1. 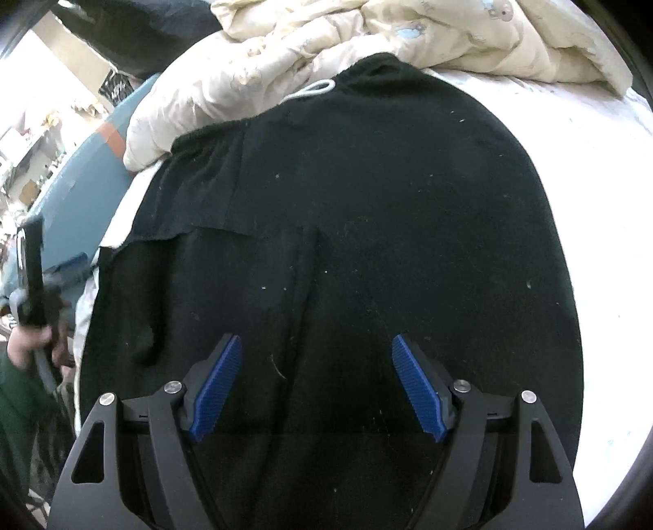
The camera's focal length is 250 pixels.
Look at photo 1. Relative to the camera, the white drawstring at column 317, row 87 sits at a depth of 0.24 m.
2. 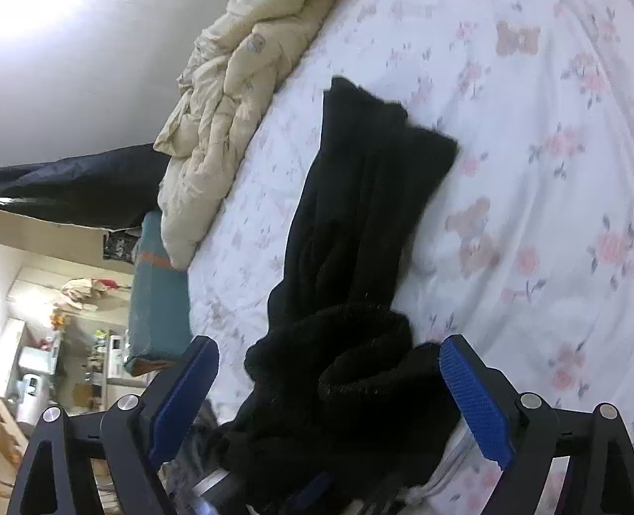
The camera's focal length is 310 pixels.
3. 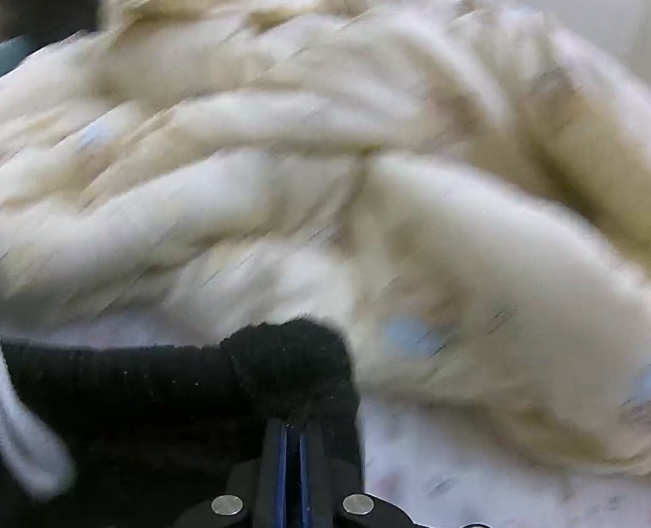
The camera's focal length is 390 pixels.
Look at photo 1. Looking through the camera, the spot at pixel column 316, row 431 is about 0.12 m away.
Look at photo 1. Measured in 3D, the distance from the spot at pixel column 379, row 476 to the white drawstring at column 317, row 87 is 0.36 m.
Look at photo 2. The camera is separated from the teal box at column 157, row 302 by 0.85 m.
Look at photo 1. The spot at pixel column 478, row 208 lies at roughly 0.13 m from the camera.
